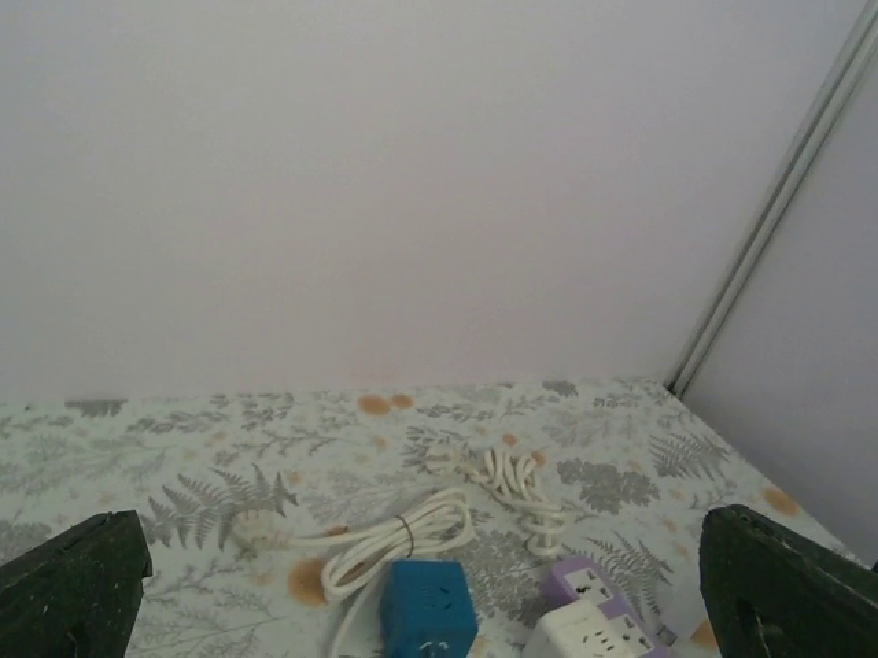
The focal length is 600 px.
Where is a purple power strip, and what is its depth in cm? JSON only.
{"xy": [576, 581], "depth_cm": 52.9}
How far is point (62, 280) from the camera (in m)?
0.552
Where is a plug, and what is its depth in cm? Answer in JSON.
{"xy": [427, 603], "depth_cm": 44.2}
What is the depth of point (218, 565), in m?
0.496
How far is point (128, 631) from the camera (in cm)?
9.2
